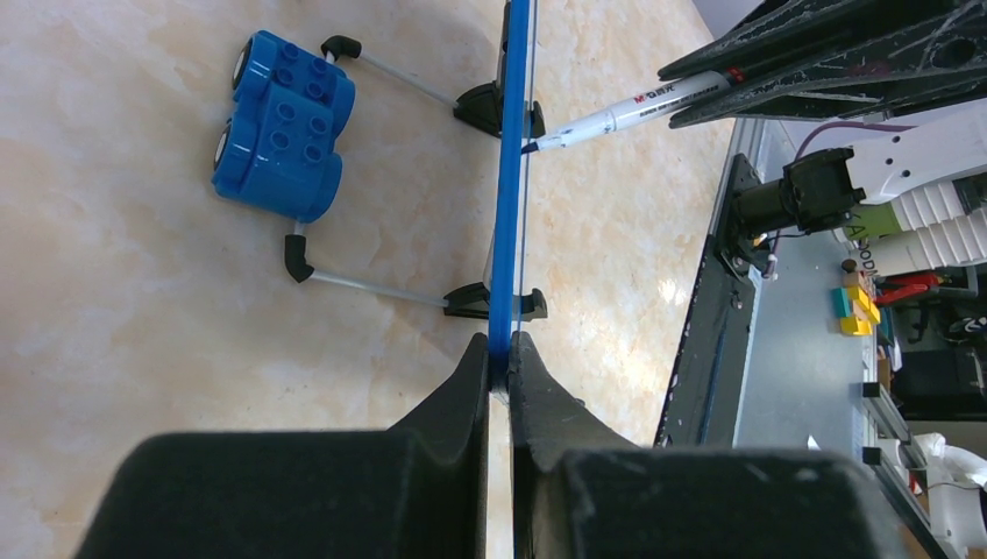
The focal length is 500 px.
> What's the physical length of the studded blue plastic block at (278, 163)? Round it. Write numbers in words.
eight centimetres
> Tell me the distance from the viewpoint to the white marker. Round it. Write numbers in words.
eighteen centimetres
